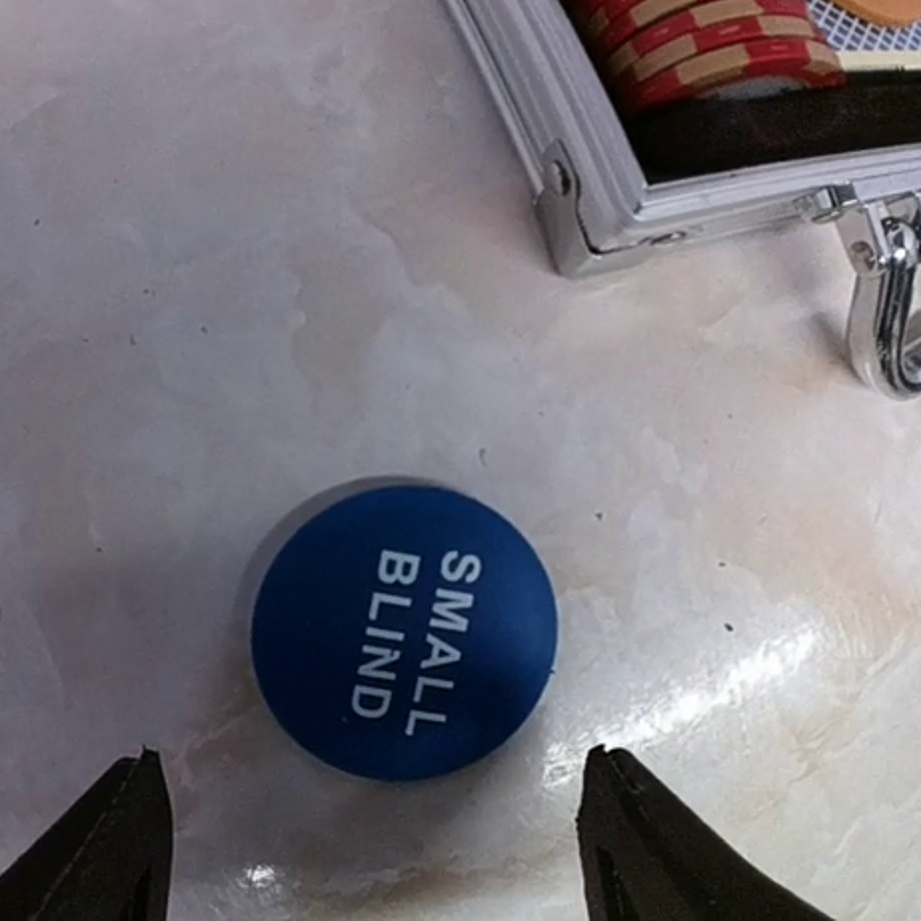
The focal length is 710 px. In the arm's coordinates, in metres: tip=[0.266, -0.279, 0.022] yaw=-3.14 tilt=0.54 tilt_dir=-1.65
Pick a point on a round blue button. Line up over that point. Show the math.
Round blue button: pixel (404, 632)
Where the gripper would land: (368, 762)
Error right in the picture ≈ 0.006 m
Error up in the picture ≈ 0.022 m
Picture right, in the arm's axes = (cos(yaw), sin(yaw)) = (cos(-3.14), sin(-3.14)) = (-1.000, -0.002)
Picture up, in the arm's axes = (-sin(yaw), cos(yaw)) = (0.002, -1.000)
Move = error right × picture right + error up × picture up = 0.006 × (-1.000, -0.002) + 0.022 × (0.002, -1.000) = (-0.006, -0.022) m
Goal = tip + move = (0.266, -0.279) + (-0.006, -0.022) = (0.260, -0.301) m
Distance to move = √((-0.006)² + (-0.022)²) = 0.023 m
Lined up to begin with (within 0.02 m)? 0.023 ≥ 0.02, so no
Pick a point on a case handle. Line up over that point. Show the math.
Case handle: pixel (892, 362)
Where the gripper would land: (368, 762)
Error right in the picture ≈ 0.095 m
Error up in the picture ≈ 0.064 m
Picture right, in the arm's axes = (cos(yaw), sin(yaw)) = (cos(-3.14), sin(-3.14)) = (-1.000, -0.002)
Picture up, in the arm's axes = (-sin(yaw), cos(yaw)) = (0.002, -1.000)
Move = error right × picture right + error up × picture up = 0.095 × (-1.000, -0.002) + 0.064 × (0.002, -1.000) = (-0.095, -0.064) m
Goal = tip + move = (0.266, -0.279) + (-0.095, -0.064) = (0.171, -0.343) m
Distance to move = √((-0.095)² + (-0.064)²) = 0.115 m
Lined up to begin with (within 0.02 m)? 0.115 ≥ 0.02, so no
